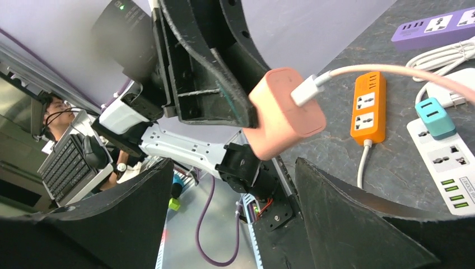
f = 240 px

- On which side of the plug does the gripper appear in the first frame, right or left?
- Left
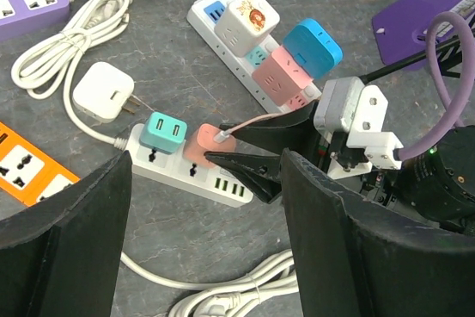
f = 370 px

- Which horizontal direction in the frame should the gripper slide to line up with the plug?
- Left
